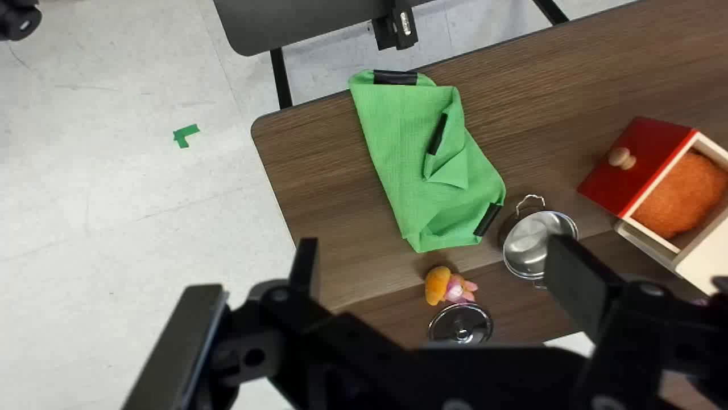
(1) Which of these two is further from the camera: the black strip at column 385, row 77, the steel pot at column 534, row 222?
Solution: steel pot
